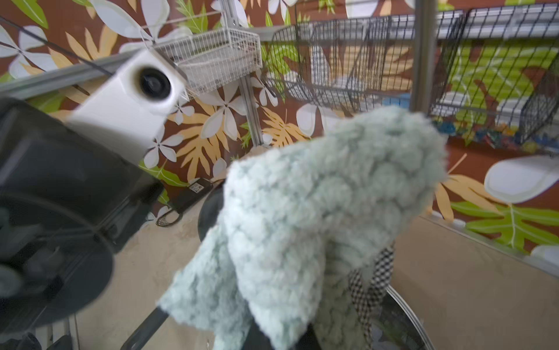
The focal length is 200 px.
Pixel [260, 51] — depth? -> approximately 0.588 m
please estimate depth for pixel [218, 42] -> approximately 0.636 m
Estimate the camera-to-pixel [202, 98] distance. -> approximately 0.682 m
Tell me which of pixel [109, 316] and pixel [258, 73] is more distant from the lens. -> pixel [258, 73]
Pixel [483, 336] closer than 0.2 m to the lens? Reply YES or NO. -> NO
